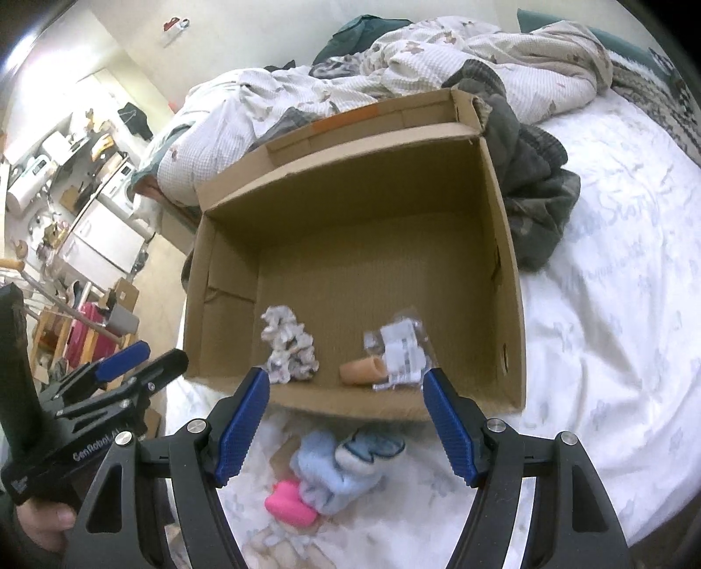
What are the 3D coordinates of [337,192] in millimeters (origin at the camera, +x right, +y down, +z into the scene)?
(-10, -102, 233)

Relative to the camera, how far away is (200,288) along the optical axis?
0.252 metres

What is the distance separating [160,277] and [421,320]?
204.0 centimetres

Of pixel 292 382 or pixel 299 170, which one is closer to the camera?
pixel 299 170

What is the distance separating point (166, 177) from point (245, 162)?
10.99 inches

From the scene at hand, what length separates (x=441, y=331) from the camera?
232 mm

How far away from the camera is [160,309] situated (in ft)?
4.683

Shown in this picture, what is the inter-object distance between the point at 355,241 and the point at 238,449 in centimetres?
24.7

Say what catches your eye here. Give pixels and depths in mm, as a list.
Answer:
- pink toy (288, 504): 181 mm
- light-blue sock (339, 472): 167 mm

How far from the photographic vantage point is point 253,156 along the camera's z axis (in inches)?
13.25

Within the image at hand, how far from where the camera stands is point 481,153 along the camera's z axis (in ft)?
0.490

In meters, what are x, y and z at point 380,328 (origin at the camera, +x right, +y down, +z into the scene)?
(0.029, 0.023, 0.245)

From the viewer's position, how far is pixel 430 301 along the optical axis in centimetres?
24.2

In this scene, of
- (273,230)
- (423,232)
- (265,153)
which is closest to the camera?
(423,232)

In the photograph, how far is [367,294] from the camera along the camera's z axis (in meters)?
0.269

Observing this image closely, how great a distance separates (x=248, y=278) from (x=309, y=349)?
0.125 meters

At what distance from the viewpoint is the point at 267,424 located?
247mm

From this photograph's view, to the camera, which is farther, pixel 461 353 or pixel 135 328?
pixel 135 328
